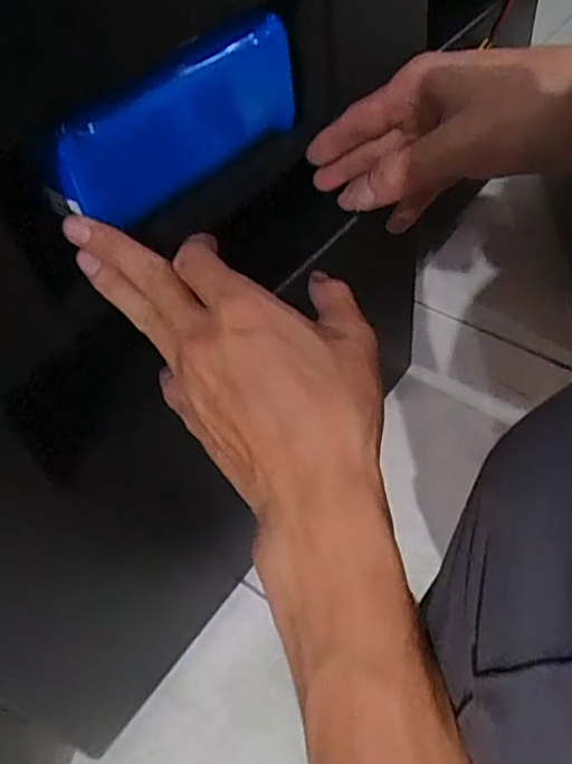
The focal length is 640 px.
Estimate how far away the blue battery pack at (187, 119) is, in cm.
32.0
